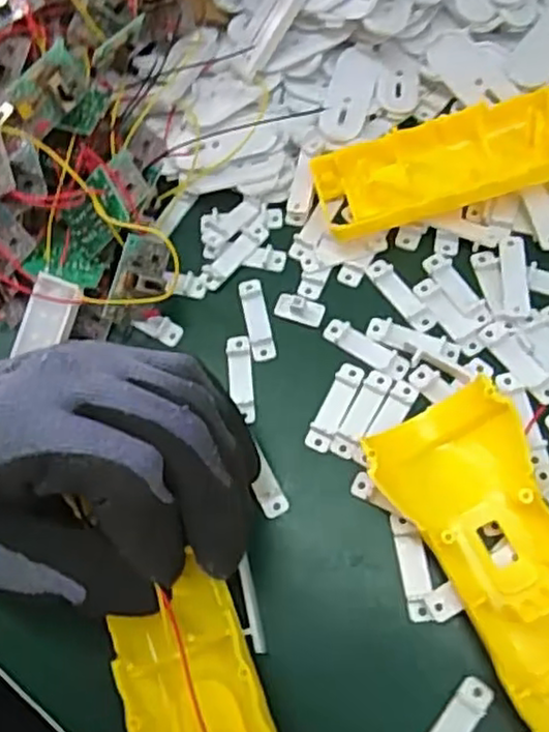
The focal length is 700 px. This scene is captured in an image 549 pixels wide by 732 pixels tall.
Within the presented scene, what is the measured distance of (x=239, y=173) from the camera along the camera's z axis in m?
0.311

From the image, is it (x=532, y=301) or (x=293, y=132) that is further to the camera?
(x=293, y=132)

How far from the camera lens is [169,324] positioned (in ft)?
0.974

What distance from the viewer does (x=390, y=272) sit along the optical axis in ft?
0.957

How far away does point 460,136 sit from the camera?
0.953ft

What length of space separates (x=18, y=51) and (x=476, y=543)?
282 mm

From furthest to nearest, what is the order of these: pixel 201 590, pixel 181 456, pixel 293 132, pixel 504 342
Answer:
pixel 293 132
pixel 504 342
pixel 201 590
pixel 181 456

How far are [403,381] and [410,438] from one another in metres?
0.027

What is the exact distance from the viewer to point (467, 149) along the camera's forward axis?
0.961 feet

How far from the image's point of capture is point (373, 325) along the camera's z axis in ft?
0.937

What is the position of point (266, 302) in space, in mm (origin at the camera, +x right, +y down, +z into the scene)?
(-4, -27, 296)

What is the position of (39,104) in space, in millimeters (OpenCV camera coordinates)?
(-100, -112, 291)

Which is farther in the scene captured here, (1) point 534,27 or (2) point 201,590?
(1) point 534,27

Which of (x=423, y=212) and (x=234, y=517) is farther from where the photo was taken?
(x=423, y=212)

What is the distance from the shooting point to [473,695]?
23.8 centimetres

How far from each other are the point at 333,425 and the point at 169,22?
0.695ft

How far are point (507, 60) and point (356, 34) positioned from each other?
0.068 meters

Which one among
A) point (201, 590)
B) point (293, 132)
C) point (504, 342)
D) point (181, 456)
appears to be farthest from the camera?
point (293, 132)

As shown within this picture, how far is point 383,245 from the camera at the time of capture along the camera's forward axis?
296mm

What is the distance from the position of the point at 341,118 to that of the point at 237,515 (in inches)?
7.32

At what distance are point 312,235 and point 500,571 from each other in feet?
0.493

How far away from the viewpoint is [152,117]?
0.322 meters

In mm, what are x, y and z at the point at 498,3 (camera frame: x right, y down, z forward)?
(97, -157, 297)
